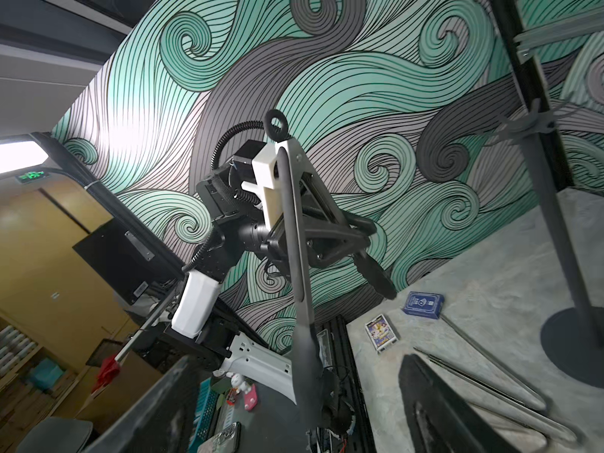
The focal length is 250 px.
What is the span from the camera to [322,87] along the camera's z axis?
0.637 m

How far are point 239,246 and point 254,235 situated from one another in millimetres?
50

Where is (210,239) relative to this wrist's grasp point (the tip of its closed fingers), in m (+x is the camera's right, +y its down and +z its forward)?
(-0.123, -0.033, 0.251)

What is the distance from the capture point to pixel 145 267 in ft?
2.771

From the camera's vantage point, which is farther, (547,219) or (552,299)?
(552,299)

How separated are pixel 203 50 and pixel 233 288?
0.616 m

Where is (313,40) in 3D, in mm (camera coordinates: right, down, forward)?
(26, -409, 597)

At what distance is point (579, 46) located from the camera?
505 mm

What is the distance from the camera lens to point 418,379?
0.091 meters

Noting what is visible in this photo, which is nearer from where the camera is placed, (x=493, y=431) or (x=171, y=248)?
(x=493, y=431)

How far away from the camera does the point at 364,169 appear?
2.349 feet

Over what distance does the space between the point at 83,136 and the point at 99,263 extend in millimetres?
345

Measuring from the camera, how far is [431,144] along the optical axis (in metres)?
0.703

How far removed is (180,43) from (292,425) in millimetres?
926

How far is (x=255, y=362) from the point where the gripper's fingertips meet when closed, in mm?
485

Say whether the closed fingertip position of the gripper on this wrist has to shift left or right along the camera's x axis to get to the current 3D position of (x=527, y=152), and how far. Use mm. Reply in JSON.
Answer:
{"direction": "right", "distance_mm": 276}

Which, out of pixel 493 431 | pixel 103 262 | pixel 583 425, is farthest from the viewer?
pixel 103 262

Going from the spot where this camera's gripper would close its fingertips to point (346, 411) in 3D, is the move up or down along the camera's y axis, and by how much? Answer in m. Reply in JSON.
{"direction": "down", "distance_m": 0.355}

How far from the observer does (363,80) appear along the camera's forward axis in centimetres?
63.7

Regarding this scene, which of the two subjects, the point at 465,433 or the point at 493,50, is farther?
the point at 493,50

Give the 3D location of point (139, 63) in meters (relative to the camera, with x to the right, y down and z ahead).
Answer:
(-0.380, -0.354, 0.577)

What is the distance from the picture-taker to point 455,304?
2.142 ft

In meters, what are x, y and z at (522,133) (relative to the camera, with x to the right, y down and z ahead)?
(0.258, -0.102, 0.306)

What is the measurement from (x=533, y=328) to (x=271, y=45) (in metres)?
0.794

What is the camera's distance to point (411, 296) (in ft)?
2.407

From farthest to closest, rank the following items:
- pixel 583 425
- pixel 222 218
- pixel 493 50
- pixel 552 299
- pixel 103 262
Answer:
1. pixel 103 262
2. pixel 493 50
3. pixel 552 299
4. pixel 583 425
5. pixel 222 218

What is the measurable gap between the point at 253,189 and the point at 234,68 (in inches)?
19.38
